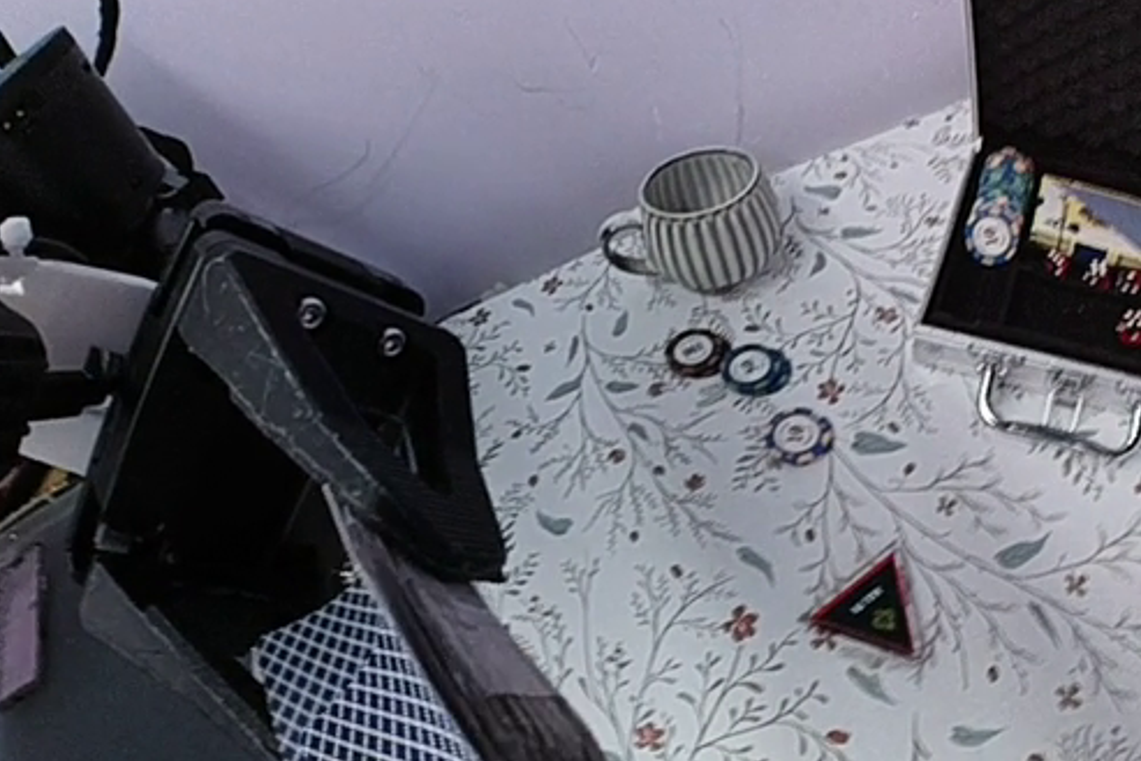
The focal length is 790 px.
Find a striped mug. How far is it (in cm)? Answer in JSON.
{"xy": [707, 218], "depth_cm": 50.4}
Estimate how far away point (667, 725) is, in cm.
38.7
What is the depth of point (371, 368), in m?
0.16
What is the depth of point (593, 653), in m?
0.42
